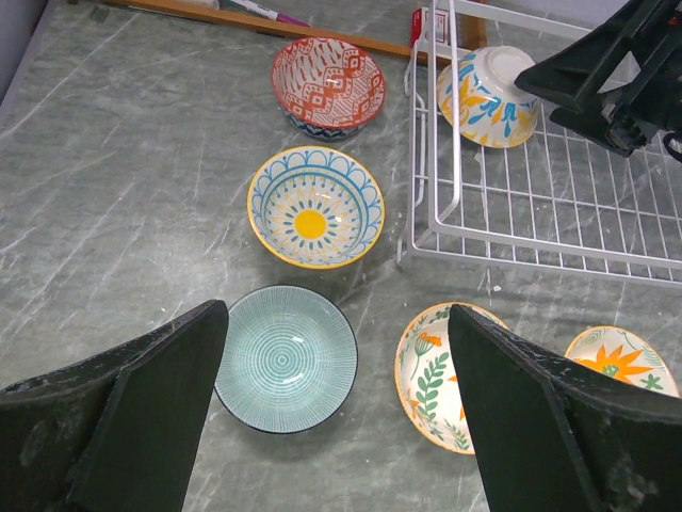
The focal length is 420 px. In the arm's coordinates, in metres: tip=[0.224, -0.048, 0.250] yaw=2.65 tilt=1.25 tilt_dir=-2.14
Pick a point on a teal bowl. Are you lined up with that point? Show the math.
Teal bowl: at (288, 370)
Going straight down, the gripper lands at: (290, 375)
Error right in the picture ≈ -0.002 m
Error up in the picture ≈ 0.004 m
Picture right, in the arm's axes = (cos(yaw), sin(yaw)) = (cos(2.65), sin(2.65)) = (-0.882, 0.472)
Picture up, in the arm's axes = (-sin(yaw), cos(yaw)) = (-0.472, -0.882)
Move = error right × picture right + error up × picture up = -0.002 × (-0.882, 0.472) + 0.004 × (-0.472, -0.882) = (0.000, -0.004) m
New position = tip + move = (0.224, -0.048) + (0.000, -0.004) = (0.224, -0.052) m
Distance to move = √(0.000² + (-0.004)²) = 0.004 m
Lined up (within 0.02 m)? 0.004 < 0.02, so yes
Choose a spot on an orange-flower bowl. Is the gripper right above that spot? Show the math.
Orange-flower bowl: at (427, 384)
Going straight down, the gripper lands at: (290, 375)
Error right in the picture ≈ 0.127 m
Error up in the picture ≈ -0.004 m
Picture right, in the arm's axes = (cos(yaw), sin(yaw)) = (cos(2.65), sin(2.65)) = (-0.882, 0.472)
Picture up, in the arm's axes = (-sin(yaw), cos(yaw)) = (-0.472, -0.882)
Move = error right × picture right + error up × picture up = 0.127 × (-0.882, 0.472) + (-0.004) × (-0.472, -0.882) = (-0.110, 0.063) m
New position = tip + move = (0.224, -0.048) + (-0.110, 0.063) = (0.114, 0.015) m
Distance to move = √((-0.110)² + 0.063²) = 0.127 m
Lined up (within 0.02 m)? 0.127 ≥ 0.02, so no
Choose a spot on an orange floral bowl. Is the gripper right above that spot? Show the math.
Orange floral bowl: at (327, 84)
Going straight down, the gripper lands at: (290, 375)
Error right in the picture ≈ 0.026 m
Error up in the picture ≈ 0.316 m
Picture right, in the arm's axes = (cos(yaw), sin(yaw)) = (cos(2.65), sin(2.65)) = (-0.882, 0.472)
Picture up, in the arm's axes = (-sin(yaw), cos(yaw)) = (-0.472, -0.882)
Move = error right × picture right + error up × picture up = 0.026 × (-0.882, 0.472) + 0.316 × (-0.472, -0.882) = (-0.172, -0.266) m
New position = tip + move = (0.224, -0.048) + (-0.172, -0.266) = (0.052, -0.314) m
Distance to move = √((-0.172)² + (-0.266)²) = 0.317 m
Lined up (within 0.02 m)? 0.317 ≥ 0.02, so no
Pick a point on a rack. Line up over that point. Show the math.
Rack: at (552, 203)
Going straight down, the gripper lands at: (290, 375)
Error right in the picture ≈ 0.302 m
Error up in the picture ≈ 0.206 m
Picture right, in the arm's axes = (cos(yaw), sin(yaw)) = (cos(2.65), sin(2.65)) = (-0.882, 0.472)
Picture up, in the arm's axes = (-sin(yaw), cos(yaw)) = (-0.472, -0.882)
Move = error right × picture right + error up × picture up = 0.302 × (-0.882, 0.472) + 0.206 × (-0.472, -0.882) = (-0.364, -0.039) m
New position = tip + move = (0.224, -0.048) + (-0.364, -0.039) = (-0.140, -0.087) m
Distance to move = √((-0.364)² + (-0.039)²) = 0.366 m
Lined up before moving (within 0.02 m)? 0.366 ≥ 0.02, so no
